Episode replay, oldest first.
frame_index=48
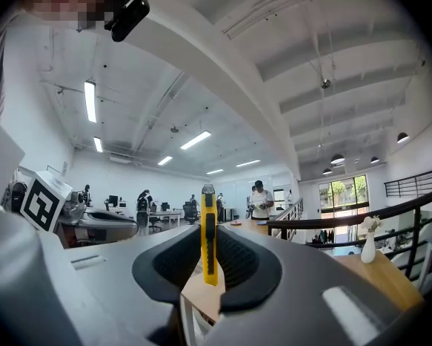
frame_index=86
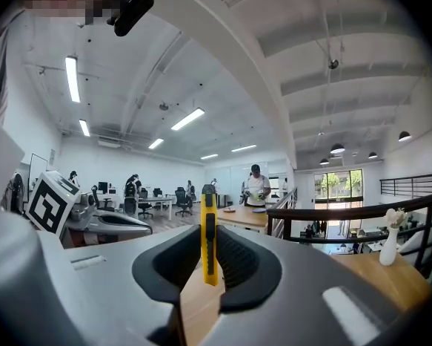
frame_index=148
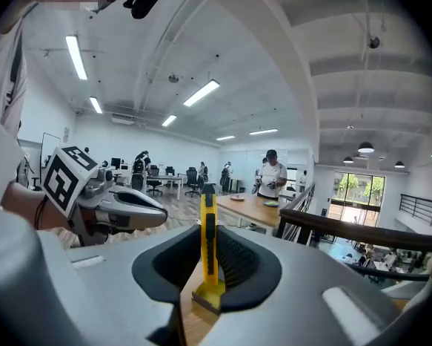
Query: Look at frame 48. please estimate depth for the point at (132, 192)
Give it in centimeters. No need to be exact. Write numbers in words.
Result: Four hundred sixty centimetres
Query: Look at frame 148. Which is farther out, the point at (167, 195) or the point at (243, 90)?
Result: The point at (167, 195)
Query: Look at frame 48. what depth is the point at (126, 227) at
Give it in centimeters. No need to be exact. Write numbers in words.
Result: Fifteen centimetres
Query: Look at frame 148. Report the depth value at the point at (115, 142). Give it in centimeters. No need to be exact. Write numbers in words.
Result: Three hundred eighty-one centimetres
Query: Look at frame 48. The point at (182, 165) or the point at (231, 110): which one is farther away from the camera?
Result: The point at (182, 165)
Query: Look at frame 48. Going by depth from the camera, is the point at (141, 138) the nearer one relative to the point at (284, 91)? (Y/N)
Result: N
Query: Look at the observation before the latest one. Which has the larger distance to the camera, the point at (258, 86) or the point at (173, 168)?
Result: The point at (173, 168)
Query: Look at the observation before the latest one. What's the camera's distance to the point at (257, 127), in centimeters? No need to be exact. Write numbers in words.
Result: Four hundred fifty-five centimetres
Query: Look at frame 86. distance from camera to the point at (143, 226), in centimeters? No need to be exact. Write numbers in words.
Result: Seventeen centimetres
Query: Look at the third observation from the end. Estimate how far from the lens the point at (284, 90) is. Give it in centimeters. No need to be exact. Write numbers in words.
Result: Two hundred twenty-eight centimetres
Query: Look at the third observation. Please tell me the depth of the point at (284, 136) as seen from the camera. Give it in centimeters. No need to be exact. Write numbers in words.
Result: Four hundred sixty-eight centimetres
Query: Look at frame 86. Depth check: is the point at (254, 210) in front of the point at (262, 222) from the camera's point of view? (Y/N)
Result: N
